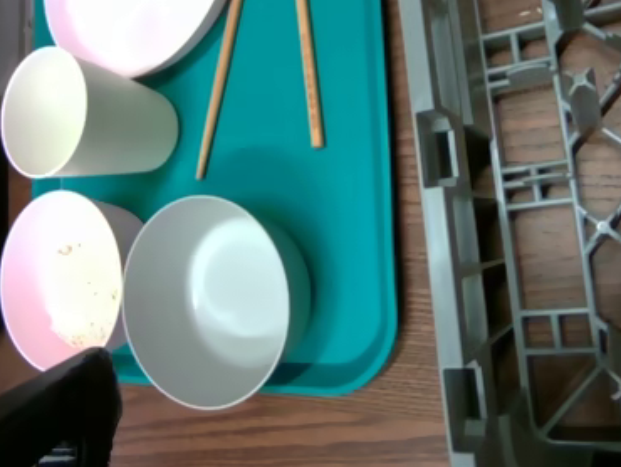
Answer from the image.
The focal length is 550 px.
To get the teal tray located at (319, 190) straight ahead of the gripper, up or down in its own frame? Move the gripper down.
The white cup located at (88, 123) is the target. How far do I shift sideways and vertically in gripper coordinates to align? It's 163 mm to the left and 26 mm down in the gripper's frame.
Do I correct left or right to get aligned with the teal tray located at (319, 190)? I'm going with left.
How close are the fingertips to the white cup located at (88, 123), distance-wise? About 271 mm.
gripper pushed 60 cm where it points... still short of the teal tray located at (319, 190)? no
